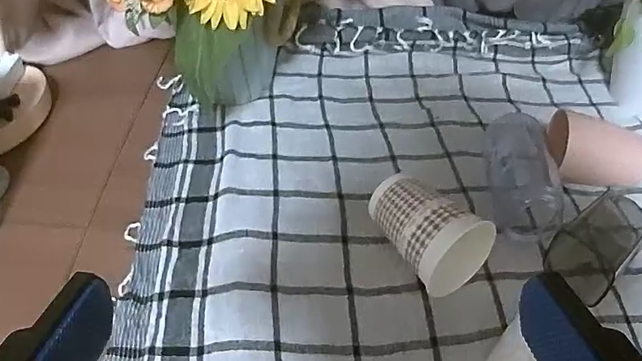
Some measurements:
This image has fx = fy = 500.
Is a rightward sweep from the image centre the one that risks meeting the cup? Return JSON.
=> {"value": "yes"}
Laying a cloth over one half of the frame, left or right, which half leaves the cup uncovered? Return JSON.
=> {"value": "left"}
